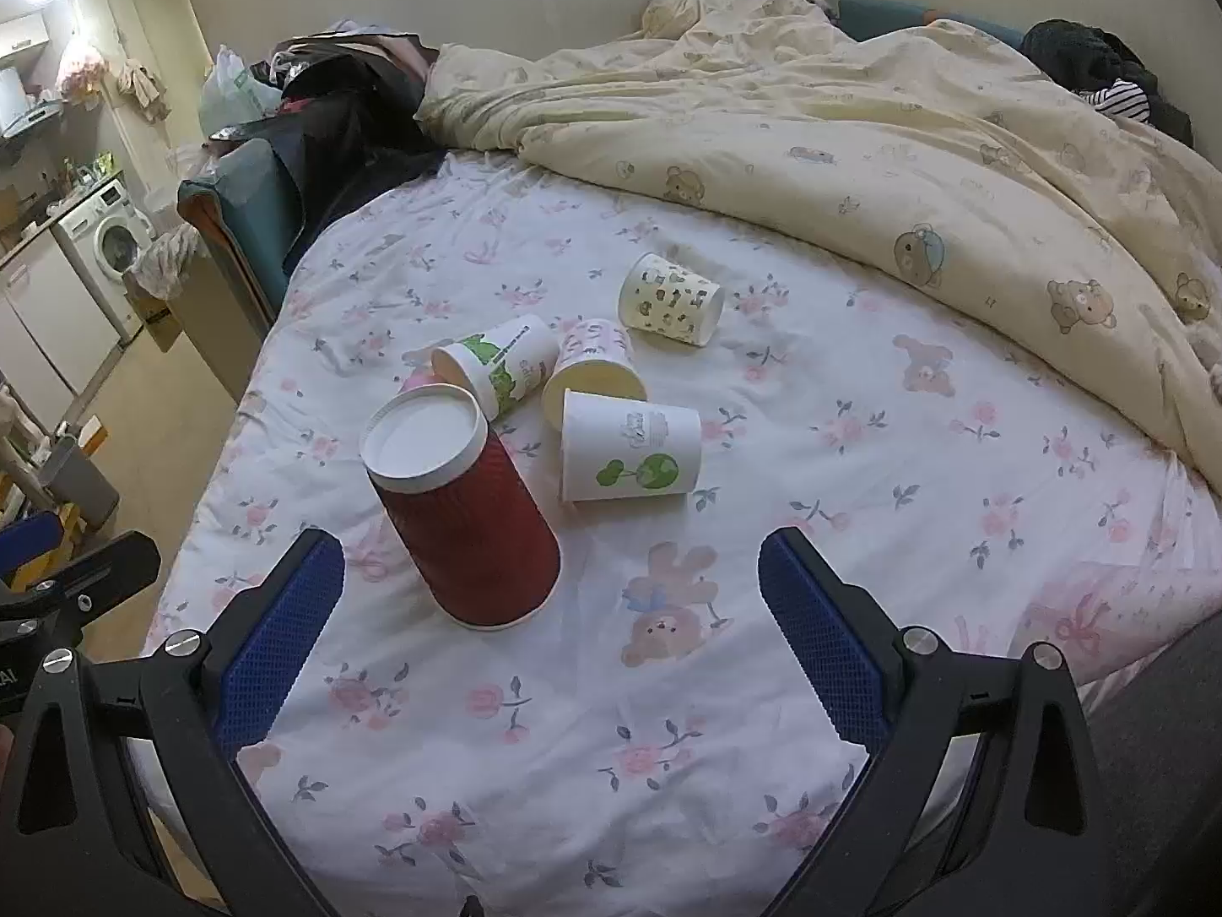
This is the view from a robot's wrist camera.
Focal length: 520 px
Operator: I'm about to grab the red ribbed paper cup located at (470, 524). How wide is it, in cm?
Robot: Looks like 6.4 centimeters.
